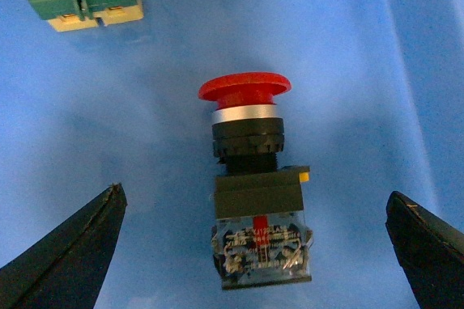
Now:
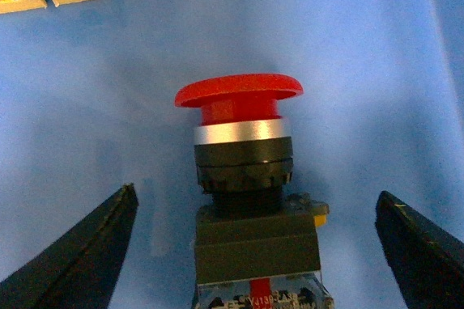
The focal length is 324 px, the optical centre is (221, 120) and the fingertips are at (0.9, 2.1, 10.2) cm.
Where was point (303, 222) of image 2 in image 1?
[290, 176]
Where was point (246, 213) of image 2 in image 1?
[249, 171]
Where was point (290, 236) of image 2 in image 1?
[282, 186]
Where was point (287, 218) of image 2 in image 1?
[280, 174]
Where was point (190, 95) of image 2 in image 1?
[209, 87]
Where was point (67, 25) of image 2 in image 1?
[112, 40]
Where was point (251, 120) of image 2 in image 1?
[253, 105]
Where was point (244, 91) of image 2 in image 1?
[249, 83]
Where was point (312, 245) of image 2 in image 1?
[298, 193]
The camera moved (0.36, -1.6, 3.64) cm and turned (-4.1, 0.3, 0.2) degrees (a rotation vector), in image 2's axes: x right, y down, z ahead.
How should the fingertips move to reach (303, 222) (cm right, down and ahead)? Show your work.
Match in image 1: (290, 176)
Lens distortion: small
Without the rotation = (290, 176) rotated by (4.1, -0.3, -0.2) degrees = (288, 152)
Disparity in y = 152 − 222 = -70 px
Pixels from centre = 152 − 120 = 32 px
Depth = (focal length × move down − pixels from centre × move ahead) / disparity = (324 × (-1.6) − 32 × 3.64) / (-70) = (-518.4 − 116.48) / (-70) = -634.88 / (-70) = 9.1 cm
Right of the camera = (x − centre x) × depth / focal length = (303 − 221) × 9.1 / 324 = 2.3 cm
Down from the camera = (y − centre y) × depth / focal length = (222 − 120) × 9.1 / 324 = 2.9 cm
Offset = (right, down, depth) − fingertips = (2.3, 2.9, 9.1) − (0.9, 2.1, 10.2) = (1.4, 0.8, -1.1) cm
Between the fingers? yes
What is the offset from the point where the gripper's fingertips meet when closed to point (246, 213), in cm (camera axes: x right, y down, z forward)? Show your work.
Match in image 1: (249, 171)
Lens distortion: small
Without the rotation = (249, 171) rotated by (4.1, -0.3, -0.2) degrees = (247, 147)
Disparity in y = 147 − 213 = -66 px
Pixels from centre = 147 − 120 = 27 px
Depth = (focal length × move down − pixels from centre × move ahead) / disparity = (324 × (-1.6) − 27 × 3.64) / (-66) = (-518.4 − 98.28) / (-66) = -616.68 / (-66) = 9.3 cm
Right of the camera = (x − centre x) × depth / focal length = (246 − 221) × 9.3 / 324 = 0.7 cm
Down from the camera = (y − centre y) × depth / focal length = (213 − 120) × 9.3 / 324 = 2.7 cm
Offset = (right, down, depth) − fingertips = (0.7, 2.7, 9.3) − (0.9, 2.1, 10.2) = (-0.2, 0.6, -0.9) cm
Between the fingers? yes
